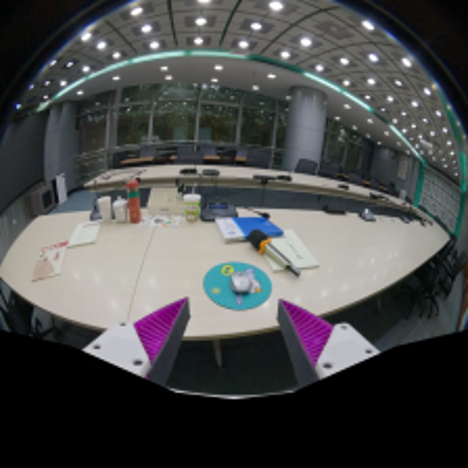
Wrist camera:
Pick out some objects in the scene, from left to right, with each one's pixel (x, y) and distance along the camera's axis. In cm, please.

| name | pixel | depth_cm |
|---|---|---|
| black office chair | [118, 157] | 377.7 |
| white bottle | [120, 205] | 79.4 |
| red bottle | [134, 216] | 85.0 |
| black office chair | [151, 151] | 396.5 |
| black office chair | [186, 153] | 277.2 |
| green white cup | [191, 201] | 87.0 |
| black office chair | [209, 149] | 461.3 |
| teal round mouse pad | [216, 283] | 56.8 |
| black office chair | [226, 157] | 320.3 |
| blue folder | [247, 224] | 91.2 |
| black office chair | [255, 157] | 353.3 |
| black office chair | [306, 166] | 358.2 |
| black office chair | [329, 170] | 381.4 |
| black office chair | [352, 178] | 336.6 |

